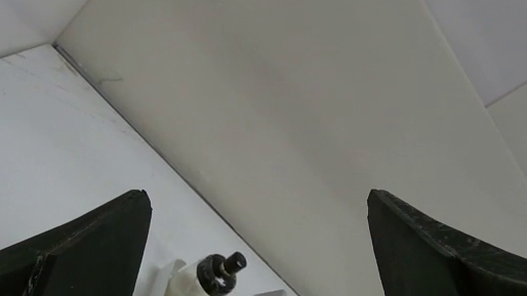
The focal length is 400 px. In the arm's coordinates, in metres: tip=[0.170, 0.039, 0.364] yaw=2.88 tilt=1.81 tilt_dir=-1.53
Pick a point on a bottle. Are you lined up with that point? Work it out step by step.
Bottle: pixel (205, 281)
Where the gripper would land if lowered vertically: below the image
Offset right in the image ~ 0.190 m
Offset up in the image ~ 0.259 m
Image right, in the arm's axes = (cos(yaw), sin(yaw)) = (cos(2.88), sin(2.88)) = (-0.966, 0.259)
Image up, in the arm's axes = (-sin(yaw), cos(yaw)) = (-0.259, -0.966)
Move = offset right * image right + offset up * image up = 0.190 * (-0.966, 0.259) + 0.259 * (-0.259, -0.966) = (-0.251, -0.201) m
Target = tip + move = (0.170, 0.039) + (-0.251, -0.201) = (-0.081, -0.162) m
Length of the move = sqrt((-0.251)**2 + (-0.201)**2) = 0.322 m
Lined up (within 0.02 m)? 0.322 >= 0.02, so no
